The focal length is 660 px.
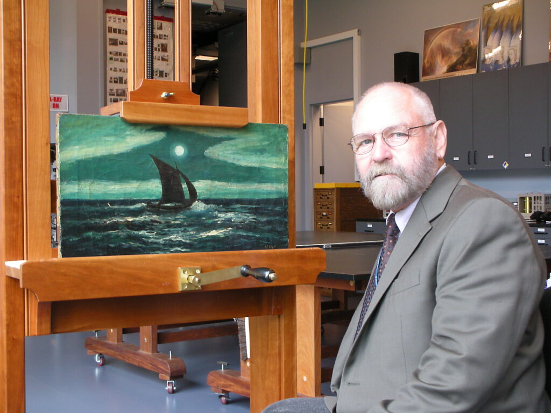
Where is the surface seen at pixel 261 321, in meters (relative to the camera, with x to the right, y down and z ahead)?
(-0.03, 0.28, 1.59)

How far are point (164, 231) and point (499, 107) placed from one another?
5.55 meters

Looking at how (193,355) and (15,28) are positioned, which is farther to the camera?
(193,355)

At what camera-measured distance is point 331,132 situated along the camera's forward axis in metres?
9.12

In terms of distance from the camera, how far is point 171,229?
1355mm

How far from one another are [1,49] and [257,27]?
576mm

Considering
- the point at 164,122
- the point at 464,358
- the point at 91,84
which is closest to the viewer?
the point at 464,358

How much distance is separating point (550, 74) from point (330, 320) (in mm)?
3355

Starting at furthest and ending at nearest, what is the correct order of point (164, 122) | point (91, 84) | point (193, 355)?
1. point (91, 84)
2. point (193, 355)
3. point (164, 122)

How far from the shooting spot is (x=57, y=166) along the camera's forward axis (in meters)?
1.24

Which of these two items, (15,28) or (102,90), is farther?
(102,90)

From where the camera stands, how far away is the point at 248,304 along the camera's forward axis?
4.85ft

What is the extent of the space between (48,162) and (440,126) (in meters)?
0.84

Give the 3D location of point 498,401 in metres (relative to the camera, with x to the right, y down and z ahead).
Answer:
(0.38, 0.34, 1.14)

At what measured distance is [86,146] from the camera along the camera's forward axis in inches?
49.9

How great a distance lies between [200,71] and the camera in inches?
508

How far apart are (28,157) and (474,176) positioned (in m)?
6.38

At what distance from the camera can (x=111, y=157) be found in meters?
1.29

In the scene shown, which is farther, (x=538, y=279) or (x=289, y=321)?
(x=289, y=321)

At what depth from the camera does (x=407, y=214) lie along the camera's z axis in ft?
4.68

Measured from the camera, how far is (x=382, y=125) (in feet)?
4.67

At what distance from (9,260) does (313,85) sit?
793 cm

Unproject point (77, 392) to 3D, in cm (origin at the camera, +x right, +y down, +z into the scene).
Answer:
(-105, 99, 350)
